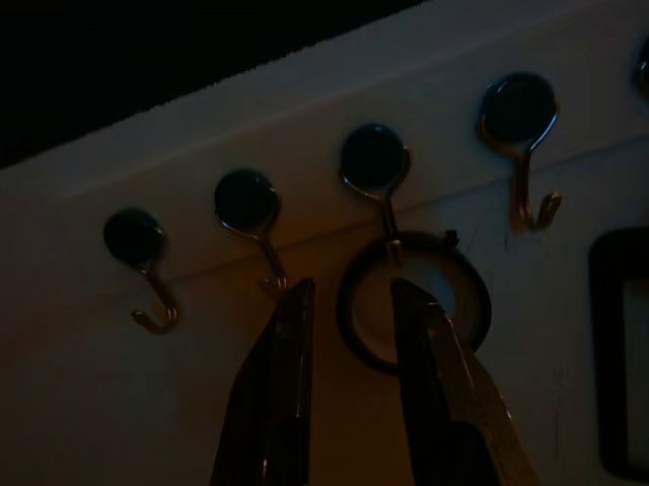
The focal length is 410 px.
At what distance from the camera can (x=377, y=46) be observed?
0.370 ft

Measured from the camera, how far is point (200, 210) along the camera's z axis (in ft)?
0.422

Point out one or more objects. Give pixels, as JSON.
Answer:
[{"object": "round ring", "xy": [346, 313]}]

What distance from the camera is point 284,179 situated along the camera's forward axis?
0.124 metres

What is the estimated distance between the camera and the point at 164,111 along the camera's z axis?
0.123m

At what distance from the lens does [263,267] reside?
13.2 centimetres

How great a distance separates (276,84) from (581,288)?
0.116 m

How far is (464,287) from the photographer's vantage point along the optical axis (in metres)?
0.126

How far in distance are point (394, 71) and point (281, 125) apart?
0.118 feet

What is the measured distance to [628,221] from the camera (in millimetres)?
122

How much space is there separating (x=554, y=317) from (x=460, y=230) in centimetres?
4.5

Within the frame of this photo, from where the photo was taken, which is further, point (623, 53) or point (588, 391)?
point (588, 391)

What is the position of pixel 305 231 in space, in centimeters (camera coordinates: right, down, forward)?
(-0.5, -0.4, 12.8)

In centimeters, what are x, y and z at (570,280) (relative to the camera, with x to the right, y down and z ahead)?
(8.0, 1.2, 13.0)

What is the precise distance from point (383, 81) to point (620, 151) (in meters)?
0.071

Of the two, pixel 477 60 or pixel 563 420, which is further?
pixel 563 420

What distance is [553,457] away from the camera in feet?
0.492

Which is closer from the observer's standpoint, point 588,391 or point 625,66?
point 625,66
